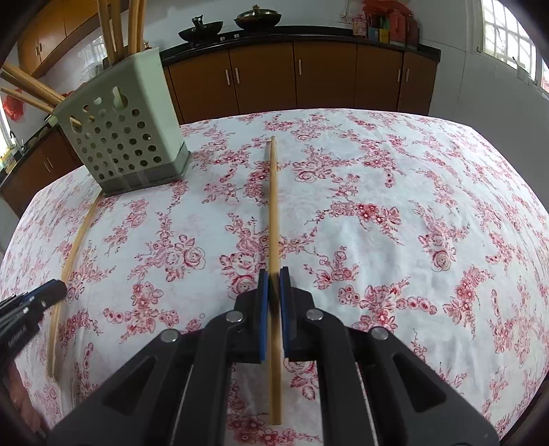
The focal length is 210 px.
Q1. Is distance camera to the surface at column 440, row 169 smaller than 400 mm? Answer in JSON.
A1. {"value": true}

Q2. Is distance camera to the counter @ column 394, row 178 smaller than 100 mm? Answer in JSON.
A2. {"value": false}

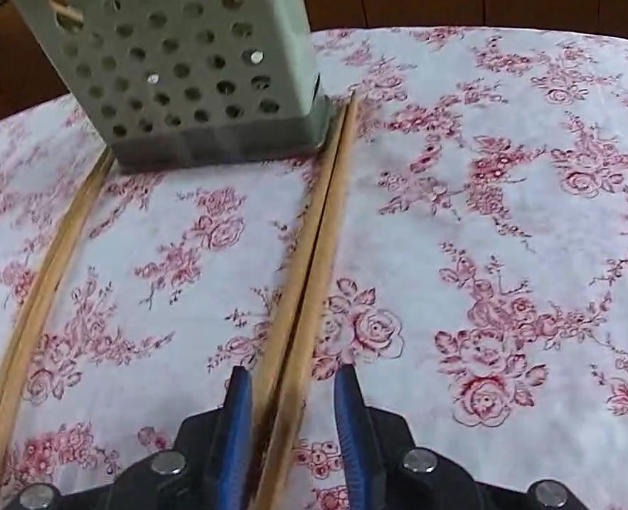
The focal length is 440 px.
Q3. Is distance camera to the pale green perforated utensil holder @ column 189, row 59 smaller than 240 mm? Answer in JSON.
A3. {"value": true}

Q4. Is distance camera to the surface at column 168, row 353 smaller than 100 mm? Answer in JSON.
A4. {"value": false}

